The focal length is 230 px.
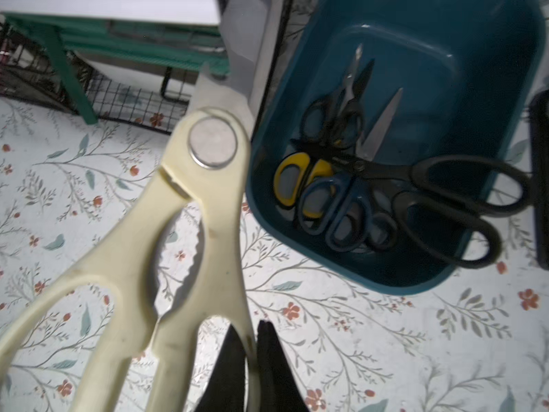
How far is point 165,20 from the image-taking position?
102 millimetres

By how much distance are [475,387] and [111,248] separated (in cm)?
30.6

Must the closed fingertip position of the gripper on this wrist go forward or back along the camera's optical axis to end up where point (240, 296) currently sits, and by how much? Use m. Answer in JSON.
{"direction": "back", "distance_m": 0.021}

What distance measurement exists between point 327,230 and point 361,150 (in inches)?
3.16

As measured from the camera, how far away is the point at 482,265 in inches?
6.36

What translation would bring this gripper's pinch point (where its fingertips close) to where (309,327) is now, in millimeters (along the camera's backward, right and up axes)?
(-135, 36, -60)

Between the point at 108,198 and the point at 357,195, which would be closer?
the point at 357,195

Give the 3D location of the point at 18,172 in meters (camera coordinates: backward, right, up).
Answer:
(-0.252, -0.310, 0.037)

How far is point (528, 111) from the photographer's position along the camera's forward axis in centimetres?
24.4

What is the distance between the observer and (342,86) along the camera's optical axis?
24.4cm

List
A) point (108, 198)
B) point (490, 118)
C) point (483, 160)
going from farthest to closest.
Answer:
point (108, 198) > point (490, 118) > point (483, 160)

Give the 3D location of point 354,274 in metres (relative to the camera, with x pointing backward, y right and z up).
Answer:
(-0.170, 0.056, -0.045)

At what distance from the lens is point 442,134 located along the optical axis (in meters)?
0.240

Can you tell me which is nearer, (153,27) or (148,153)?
(153,27)

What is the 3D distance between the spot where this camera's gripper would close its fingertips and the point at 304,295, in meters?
0.145

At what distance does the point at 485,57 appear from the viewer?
0.221 meters

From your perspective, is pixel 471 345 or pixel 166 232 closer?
pixel 166 232

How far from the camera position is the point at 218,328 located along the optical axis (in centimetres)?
23.1

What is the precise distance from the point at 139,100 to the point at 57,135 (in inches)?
4.29

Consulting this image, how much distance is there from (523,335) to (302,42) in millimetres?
304

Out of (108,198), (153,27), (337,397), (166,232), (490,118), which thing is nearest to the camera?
(166,232)

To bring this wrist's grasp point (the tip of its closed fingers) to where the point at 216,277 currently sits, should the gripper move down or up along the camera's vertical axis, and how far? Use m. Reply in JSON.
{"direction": "up", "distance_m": 0.028}

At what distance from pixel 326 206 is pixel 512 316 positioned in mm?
186

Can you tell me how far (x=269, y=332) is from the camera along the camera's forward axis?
89mm

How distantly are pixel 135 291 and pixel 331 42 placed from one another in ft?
0.931

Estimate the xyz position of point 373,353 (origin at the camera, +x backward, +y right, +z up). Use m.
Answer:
(-0.227, 0.091, -0.128)

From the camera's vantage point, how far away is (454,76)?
245mm
